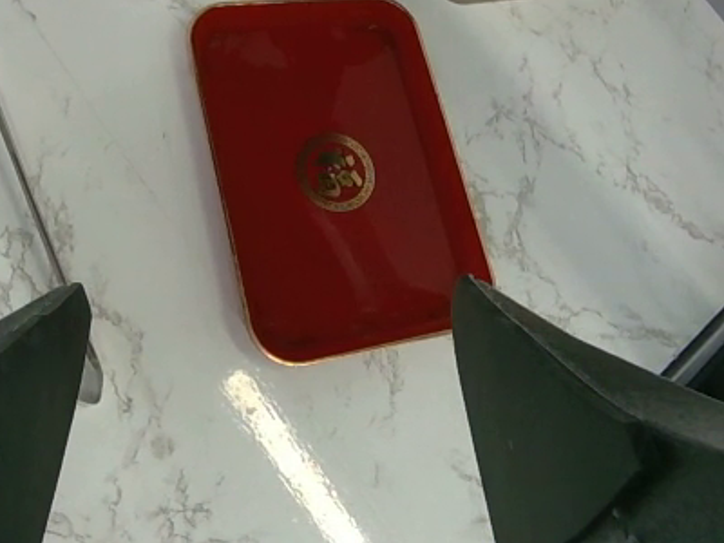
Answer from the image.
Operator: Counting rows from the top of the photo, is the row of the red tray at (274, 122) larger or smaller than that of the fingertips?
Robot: The row number is smaller for the red tray at (274, 122).
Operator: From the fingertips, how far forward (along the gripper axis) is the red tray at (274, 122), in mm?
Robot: Around 266 mm to go.
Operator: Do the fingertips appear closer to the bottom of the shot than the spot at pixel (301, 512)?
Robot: No.
